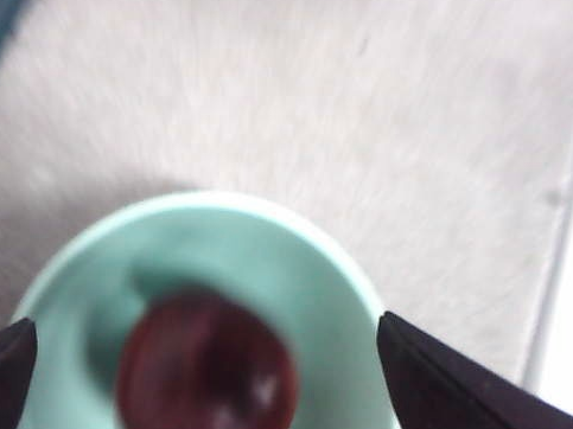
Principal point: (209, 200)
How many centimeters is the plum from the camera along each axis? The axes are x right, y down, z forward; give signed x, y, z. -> [0.0, 5.3, 15.7]
